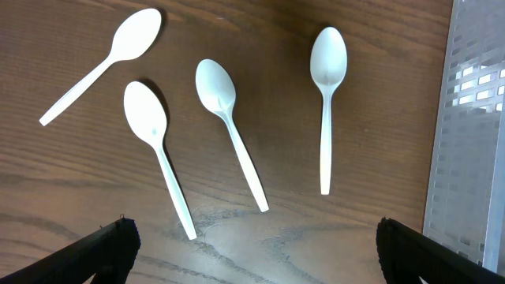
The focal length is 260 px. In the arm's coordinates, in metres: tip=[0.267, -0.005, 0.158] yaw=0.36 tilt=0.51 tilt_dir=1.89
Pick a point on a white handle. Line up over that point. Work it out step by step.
White handle: at (172, 184)
Where the gripper would land: (250, 184)
Offset right in the picture ~ -0.081 m
Offset up in the picture ~ -0.002 m
Picture right, in the arm's axes = (cos(yaw), sin(yaw)) = (cos(0.36), sin(0.36)) = (0.936, 0.352)
Picture up, in the arm's axes = (-sin(yaw), cos(yaw)) = (-0.352, 0.936)
Move = offset right * picture right + offset up * picture up = -0.081 * (0.936, 0.352) + (-0.002) * (-0.352, 0.936) = (-0.075, -0.030) m
Target = tip + move = (0.267, -0.005) + (-0.075, -0.030) = (0.192, -0.035) m
Length of the move = sqrt((-0.075)**2 + (-0.030)**2) = 0.081 m
Lined up before moving (within 0.02 m)? 0.081 >= 0.02, so no
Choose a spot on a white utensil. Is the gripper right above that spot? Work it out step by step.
White utensil: at (136, 35)
Where the gripper would land: (250, 184)
Offset right in the picture ~ -0.119 m
Offset up in the picture ~ 0.150 m
Picture right, in the arm's axes = (cos(yaw), sin(yaw)) = (cos(0.36), sin(0.36)) = (0.936, 0.352)
Picture up, in the arm's axes = (-sin(yaw), cos(yaw)) = (-0.352, 0.936)
Move = offset right * picture right + offset up * picture up = -0.119 * (0.936, 0.352) + 0.150 * (-0.352, 0.936) = (-0.164, 0.099) m
Target = tip + move = (0.267, -0.005) + (-0.164, 0.099) = (0.103, 0.094) m
Length of the move = sqrt((-0.164)**2 + 0.099**2) = 0.192 m
Lined up (within 0.02 m)? 0.192 >= 0.02, so no
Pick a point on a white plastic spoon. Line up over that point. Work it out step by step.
White plastic spoon: at (328, 56)
Where the gripper would land: (250, 184)
Offset right in the picture ~ 0.077 m
Offset up in the picture ~ 0.130 m
Picture right, in the arm's axes = (cos(yaw), sin(yaw)) = (cos(0.36), sin(0.36)) = (0.936, 0.352)
Picture up, in the arm's axes = (-sin(yaw), cos(yaw)) = (-0.352, 0.936)
Move = offset right * picture right + offset up * picture up = 0.077 * (0.936, 0.352) + 0.130 * (-0.352, 0.936) = (0.026, 0.149) m
Target = tip + move = (0.267, -0.005) + (0.026, 0.149) = (0.293, 0.144) m
Length of the move = sqrt(0.026**2 + 0.149**2) = 0.151 m
Lined up before moving (within 0.02 m)? 0.151 >= 0.02, so no
